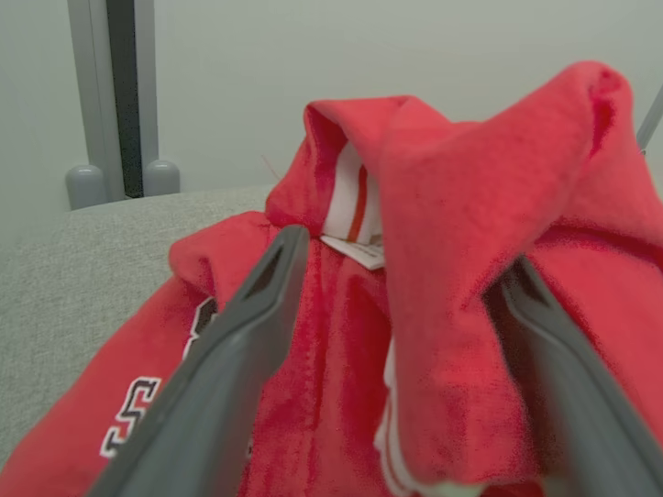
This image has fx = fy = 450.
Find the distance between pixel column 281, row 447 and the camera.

I'd say 4.4 inches.

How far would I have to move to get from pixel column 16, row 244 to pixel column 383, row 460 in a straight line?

I'd say 11.1 inches.

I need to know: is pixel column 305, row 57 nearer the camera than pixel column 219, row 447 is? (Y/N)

N

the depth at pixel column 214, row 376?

2.9 inches.

